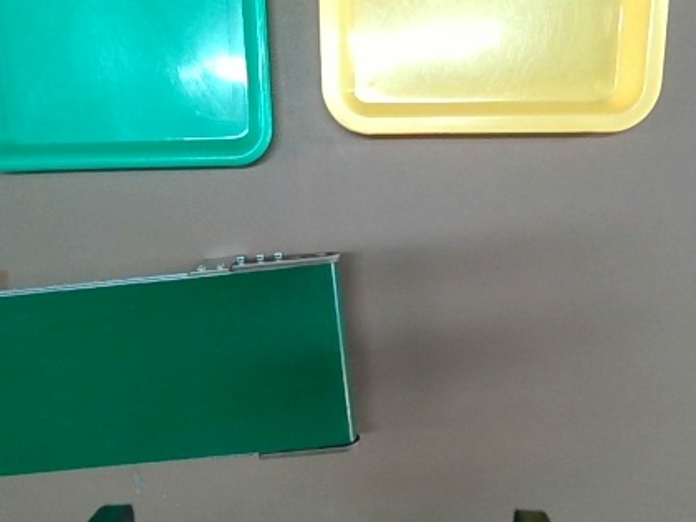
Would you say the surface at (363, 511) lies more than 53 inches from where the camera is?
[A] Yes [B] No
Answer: B
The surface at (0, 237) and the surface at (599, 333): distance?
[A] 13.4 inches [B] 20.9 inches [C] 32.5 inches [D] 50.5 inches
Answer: B
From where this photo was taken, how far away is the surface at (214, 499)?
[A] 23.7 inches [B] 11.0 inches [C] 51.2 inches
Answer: A
